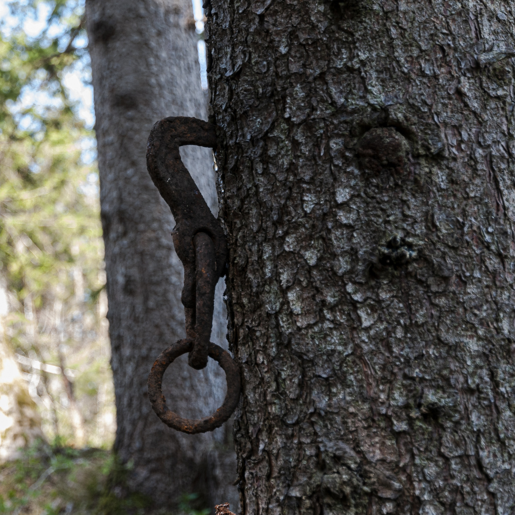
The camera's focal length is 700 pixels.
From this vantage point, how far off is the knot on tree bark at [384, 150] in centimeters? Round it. Its depth is about 49 centimetres.
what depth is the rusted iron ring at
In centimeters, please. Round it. I'd estimate 53 centimetres.
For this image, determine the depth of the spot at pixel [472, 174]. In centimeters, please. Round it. About 49 centimetres from the camera.
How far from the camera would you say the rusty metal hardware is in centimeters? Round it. Around 54 centimetres.
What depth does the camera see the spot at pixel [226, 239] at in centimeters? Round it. Depth: 55 centimetres.
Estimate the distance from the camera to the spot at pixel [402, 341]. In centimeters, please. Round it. It's 48 centimetres away.
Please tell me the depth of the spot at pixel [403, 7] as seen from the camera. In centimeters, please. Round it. It's 51 centimetres away.
